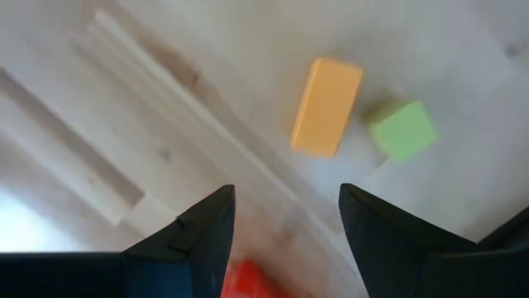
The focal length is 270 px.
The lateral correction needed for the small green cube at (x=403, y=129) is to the right.
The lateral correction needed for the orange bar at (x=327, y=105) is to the right.
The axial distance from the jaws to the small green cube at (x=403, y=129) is 7.3 cm.
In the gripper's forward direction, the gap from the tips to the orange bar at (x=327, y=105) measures 7.3 cm.
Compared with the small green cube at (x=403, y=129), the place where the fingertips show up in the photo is lower.
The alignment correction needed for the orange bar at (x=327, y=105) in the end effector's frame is 2.8 cm to the right and 2.5 cm up.
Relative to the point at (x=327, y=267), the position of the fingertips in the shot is higher.
